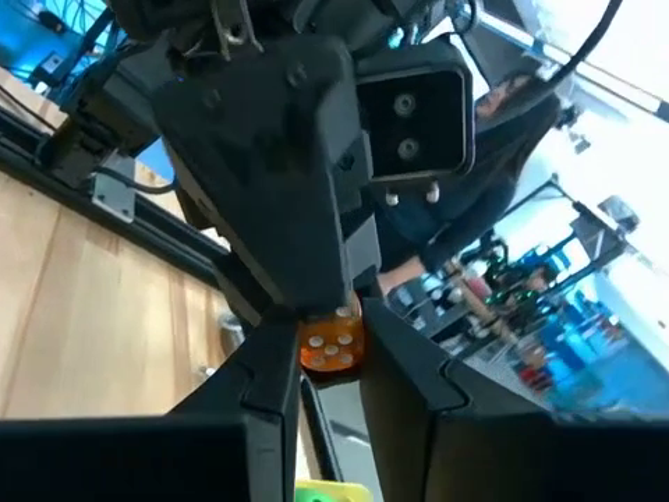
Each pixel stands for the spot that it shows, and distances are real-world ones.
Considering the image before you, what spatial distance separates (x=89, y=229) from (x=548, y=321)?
441.6cm

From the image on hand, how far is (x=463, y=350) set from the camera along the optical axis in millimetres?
3832

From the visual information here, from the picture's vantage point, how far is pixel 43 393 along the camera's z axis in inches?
12.24

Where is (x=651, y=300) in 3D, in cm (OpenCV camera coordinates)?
(281.0, 44.1, 428.5)

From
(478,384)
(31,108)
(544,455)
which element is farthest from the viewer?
(31,108)

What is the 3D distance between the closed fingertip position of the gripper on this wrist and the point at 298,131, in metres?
0.05

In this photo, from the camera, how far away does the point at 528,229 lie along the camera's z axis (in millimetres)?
4408

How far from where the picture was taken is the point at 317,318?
0.307 feet

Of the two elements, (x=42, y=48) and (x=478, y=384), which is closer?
(x=478, y=384)

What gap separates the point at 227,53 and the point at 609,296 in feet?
16.30

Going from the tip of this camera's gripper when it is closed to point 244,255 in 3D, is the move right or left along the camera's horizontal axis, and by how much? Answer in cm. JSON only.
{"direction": "left", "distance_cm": 2.1}

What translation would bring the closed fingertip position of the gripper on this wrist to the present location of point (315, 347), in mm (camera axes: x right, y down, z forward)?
(-5, 2, -15)

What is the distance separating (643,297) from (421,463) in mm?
5069

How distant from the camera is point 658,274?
14.078ft

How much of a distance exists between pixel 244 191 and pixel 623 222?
192.69 inches

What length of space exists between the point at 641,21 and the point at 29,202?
443.6 cm

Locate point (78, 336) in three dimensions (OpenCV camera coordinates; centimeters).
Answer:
(-21.7, 7.3, 36.6)

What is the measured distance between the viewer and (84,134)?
41.4 cm

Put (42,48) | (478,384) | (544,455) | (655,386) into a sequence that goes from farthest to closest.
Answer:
1. (655,386)
2. (42,48)
3. (478,384)
4. (544,455)

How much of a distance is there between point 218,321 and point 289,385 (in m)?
0.51

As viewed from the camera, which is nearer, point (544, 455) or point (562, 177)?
point (544, 455)

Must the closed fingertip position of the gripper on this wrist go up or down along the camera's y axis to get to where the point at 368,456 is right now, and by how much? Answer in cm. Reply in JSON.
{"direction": "down", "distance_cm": 109.4}

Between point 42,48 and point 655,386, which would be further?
point 655,386

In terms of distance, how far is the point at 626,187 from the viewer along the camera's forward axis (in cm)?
429.4

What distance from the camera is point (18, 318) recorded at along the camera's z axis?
330 mm

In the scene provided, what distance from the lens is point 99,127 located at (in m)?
0.41

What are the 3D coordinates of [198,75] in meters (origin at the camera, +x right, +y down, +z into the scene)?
(-0.037, -0.048, 0.122)
